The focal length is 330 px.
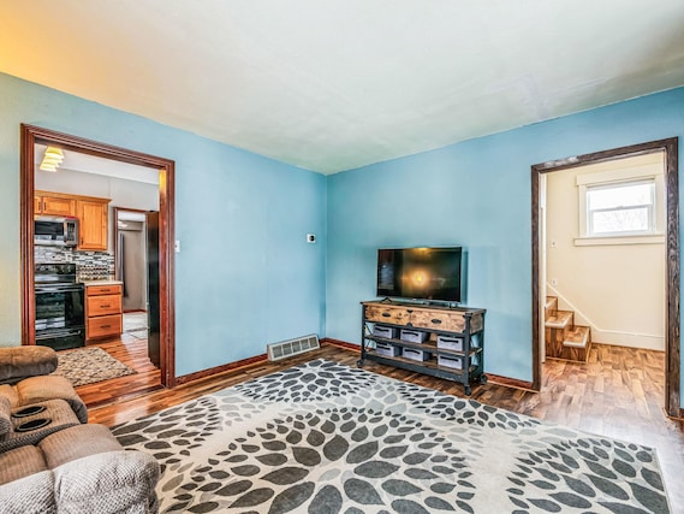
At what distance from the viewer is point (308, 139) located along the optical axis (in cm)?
362

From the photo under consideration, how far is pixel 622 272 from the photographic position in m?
4.86

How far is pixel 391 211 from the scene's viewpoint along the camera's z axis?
4.37 metres

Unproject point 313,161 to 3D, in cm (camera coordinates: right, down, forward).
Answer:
(-40, -129, 445)

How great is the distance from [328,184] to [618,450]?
168 inches

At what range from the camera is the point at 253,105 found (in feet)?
9.29

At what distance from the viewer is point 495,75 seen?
2.41 metres

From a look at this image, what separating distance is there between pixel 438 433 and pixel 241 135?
3335mm

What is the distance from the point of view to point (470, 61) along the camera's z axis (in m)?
2.25

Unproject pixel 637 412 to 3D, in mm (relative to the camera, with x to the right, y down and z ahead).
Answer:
(2444, 1283, 2761)

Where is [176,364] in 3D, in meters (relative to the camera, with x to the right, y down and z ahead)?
(-1.69, 1.08, 3.30)

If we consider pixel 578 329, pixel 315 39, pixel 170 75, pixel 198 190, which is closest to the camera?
pixel 315 39

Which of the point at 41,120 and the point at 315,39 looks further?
the point at 41,120

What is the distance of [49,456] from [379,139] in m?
3.53

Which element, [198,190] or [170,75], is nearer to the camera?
[170,75]

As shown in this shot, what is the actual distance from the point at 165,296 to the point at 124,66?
6.62ft

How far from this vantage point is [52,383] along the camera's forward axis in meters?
1.92

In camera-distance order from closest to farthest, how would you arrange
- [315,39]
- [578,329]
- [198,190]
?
[315,39] < [198,190] < [578,329]

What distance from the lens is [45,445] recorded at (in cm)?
132

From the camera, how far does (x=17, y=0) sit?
1.67 metres

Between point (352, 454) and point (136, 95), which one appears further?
point (136, 95)

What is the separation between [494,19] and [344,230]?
327 centimetres

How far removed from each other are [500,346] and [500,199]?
1.53 m
